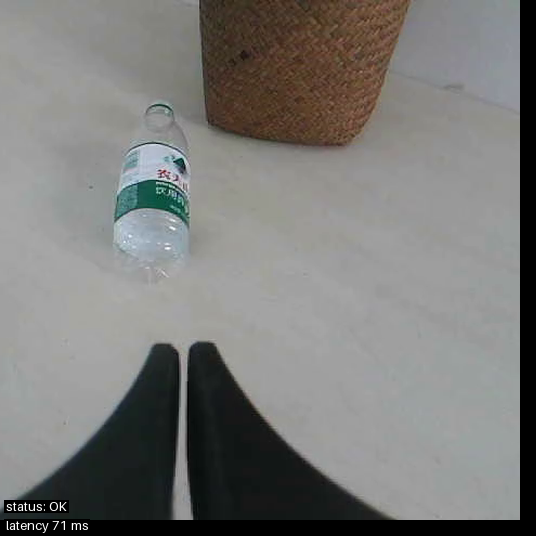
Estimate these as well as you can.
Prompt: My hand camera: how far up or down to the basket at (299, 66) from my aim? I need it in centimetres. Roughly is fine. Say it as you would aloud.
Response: five centimetres up

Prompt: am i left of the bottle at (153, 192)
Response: no

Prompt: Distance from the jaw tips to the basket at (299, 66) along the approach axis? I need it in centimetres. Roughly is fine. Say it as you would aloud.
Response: forty-two centimetres

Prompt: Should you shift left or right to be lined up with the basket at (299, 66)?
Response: right

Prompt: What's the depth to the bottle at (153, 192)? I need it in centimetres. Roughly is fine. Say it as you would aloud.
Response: forty-two centimetres

